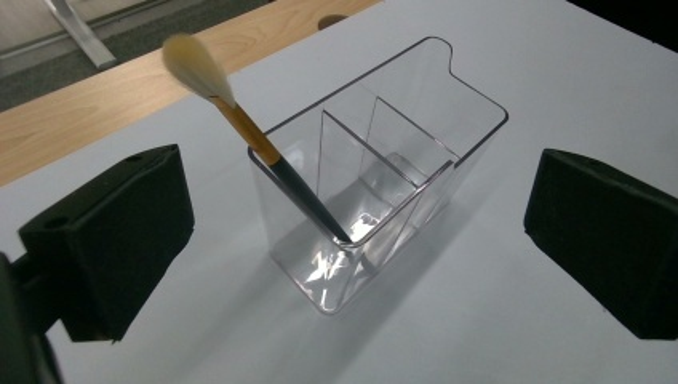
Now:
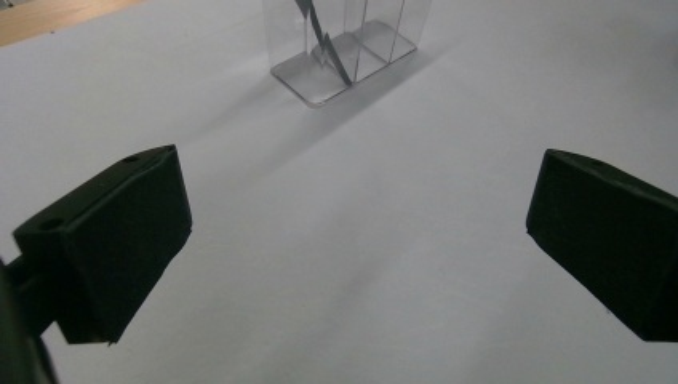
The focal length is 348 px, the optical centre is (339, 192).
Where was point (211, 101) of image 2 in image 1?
[196, 309]
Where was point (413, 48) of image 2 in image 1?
[446, 201]
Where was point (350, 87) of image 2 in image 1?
[373, 275]
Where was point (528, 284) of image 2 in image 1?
out of view
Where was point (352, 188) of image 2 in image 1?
out of view
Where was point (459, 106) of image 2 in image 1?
[509, 296]
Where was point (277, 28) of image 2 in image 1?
[282, 235]
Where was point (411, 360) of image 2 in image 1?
out of view
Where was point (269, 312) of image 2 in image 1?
out of view
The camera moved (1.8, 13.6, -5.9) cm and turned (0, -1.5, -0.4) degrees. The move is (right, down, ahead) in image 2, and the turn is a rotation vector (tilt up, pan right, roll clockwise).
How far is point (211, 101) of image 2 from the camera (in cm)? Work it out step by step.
Match in image 1: (196, 309)
Lens distortion: small
Corrected for the turn = (196, 309) rotated by (0, 1.5, 0.4) degrees = (206, 307)
Disparity in y = 307 − 101 = 206 px
Pixels from centre = 307 − 192 = 115 px
Depth = (focal length × move down − pixels from centre × move ahead) ÷ disparity = (348 × 13.6 − 115 × (-5.9)) ÷ 206 = (4732.8 − (-678.5)) ÷ 206 = 5411.3 ÷ 206 = 26.3 cm
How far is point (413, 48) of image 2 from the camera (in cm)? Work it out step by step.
Match in image 1: (446, 201)
Lens distortion: small
Corrected for the turn = (446, 201) rotated by (0, 1.5, 0.4) degrees = (456, 202)
Disparity in y = 202 − 48 = 154 px
Pixels from centre = 202 − 192 = 10 px
Depth = (focal length × move down − pixels from centre × move ahead) ÷ disparity = (348 × 13.6 − 10 × (-5.9)) ÷ 154 = (4732.8 − (-59)) ÷ 154 = 4791.8 ÷ 154 = 31.1 cm
